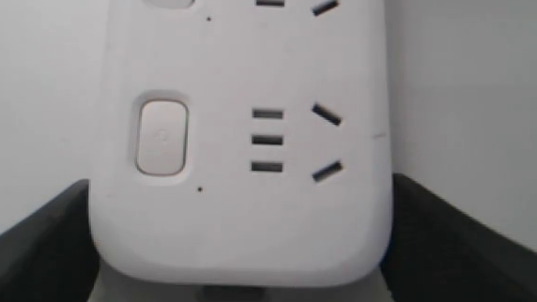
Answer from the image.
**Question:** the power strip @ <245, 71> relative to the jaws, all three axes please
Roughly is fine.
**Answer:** Right by 0 centimeters, up by 4 centimeters, forward by 0 centimeters.

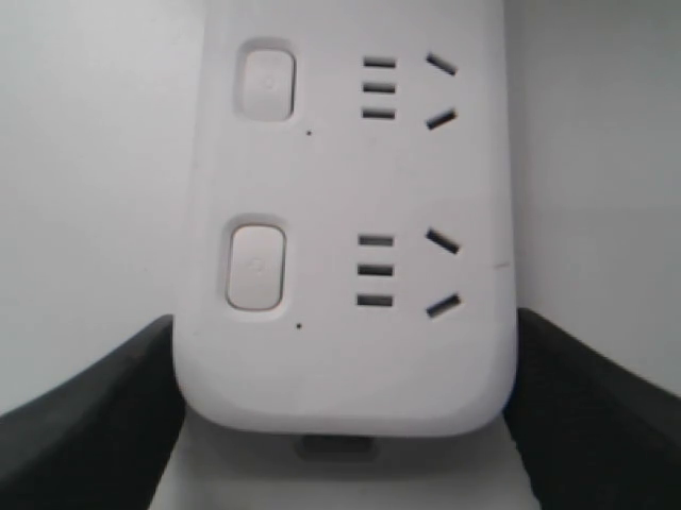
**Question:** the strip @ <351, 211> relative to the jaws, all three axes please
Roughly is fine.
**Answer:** Right by 0 centimeters, up by 4 centimeters, forward by 0 centimeters.

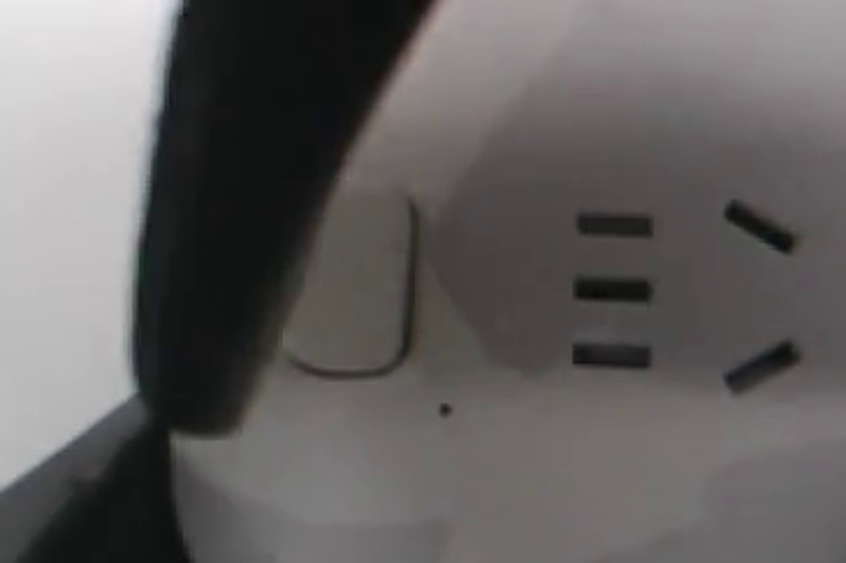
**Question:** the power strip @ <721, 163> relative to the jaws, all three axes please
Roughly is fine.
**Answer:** Right by 2 centimeters, up by 4 centimeters, forward by 0 centimeters.

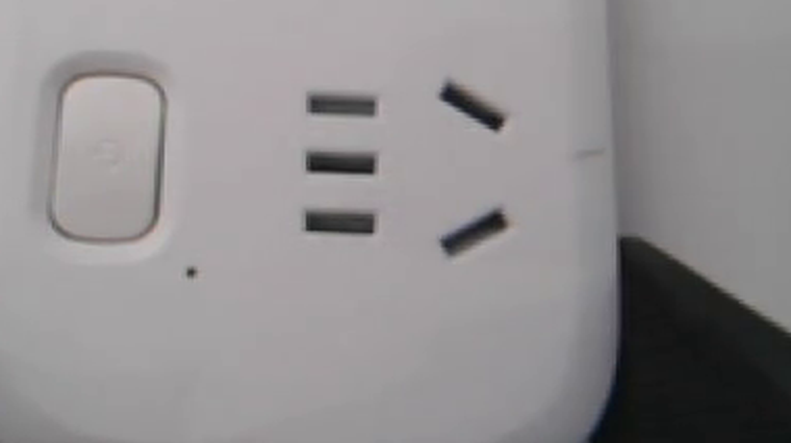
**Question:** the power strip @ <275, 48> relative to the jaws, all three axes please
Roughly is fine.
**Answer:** Left by 0 centimeters, up by 4 centimeters, forward by 0 centimeters.

